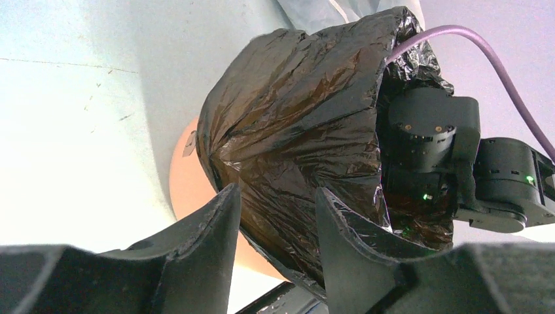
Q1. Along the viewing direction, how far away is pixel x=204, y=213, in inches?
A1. About 4 in

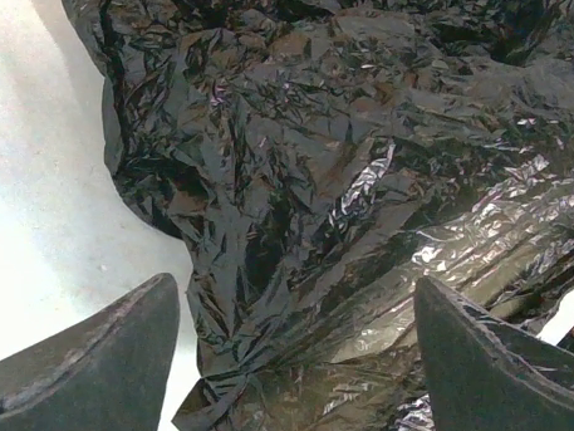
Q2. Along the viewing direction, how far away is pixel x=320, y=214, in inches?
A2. About 6 in

